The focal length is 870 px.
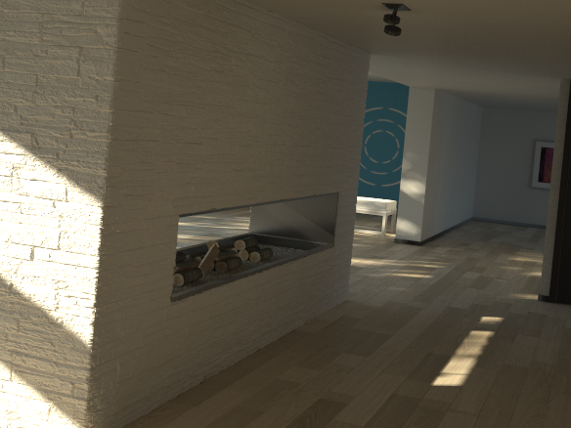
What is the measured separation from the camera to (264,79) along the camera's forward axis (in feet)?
15.6

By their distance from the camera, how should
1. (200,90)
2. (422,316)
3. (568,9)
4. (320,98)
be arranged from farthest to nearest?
(422,316)
(320,98)
(200,90)
(568,9)

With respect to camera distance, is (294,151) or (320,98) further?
(320,98)

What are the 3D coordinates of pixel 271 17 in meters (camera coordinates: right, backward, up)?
(-0.08, -4.72, 1.09)

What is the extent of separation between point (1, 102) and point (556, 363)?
3.78 meters

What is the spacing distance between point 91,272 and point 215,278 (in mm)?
1674

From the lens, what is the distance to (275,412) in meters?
4.10

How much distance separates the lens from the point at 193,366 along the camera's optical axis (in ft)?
14.2

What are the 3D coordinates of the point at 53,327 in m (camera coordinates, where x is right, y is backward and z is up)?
(-0.92, -3.47, -0.45)

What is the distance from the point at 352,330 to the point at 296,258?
0.66 metres

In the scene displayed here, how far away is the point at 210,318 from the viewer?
14.6 ft

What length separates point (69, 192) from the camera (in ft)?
11.2

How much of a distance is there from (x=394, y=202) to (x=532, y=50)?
6392mm

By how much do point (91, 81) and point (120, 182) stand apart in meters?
0.42

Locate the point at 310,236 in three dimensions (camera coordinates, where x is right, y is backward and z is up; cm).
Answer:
(19, -649, -17)

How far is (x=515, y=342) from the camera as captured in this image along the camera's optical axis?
19.7 ft

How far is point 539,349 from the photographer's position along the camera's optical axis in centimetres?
586

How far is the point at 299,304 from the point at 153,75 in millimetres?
2589

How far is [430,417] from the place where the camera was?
13.9 feet

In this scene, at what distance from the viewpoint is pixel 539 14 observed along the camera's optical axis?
3.98 meters

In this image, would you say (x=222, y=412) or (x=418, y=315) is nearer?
(x=222, y=412)

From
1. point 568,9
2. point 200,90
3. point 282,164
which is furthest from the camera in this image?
point 282,164

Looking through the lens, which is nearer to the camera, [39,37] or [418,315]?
[39,37]
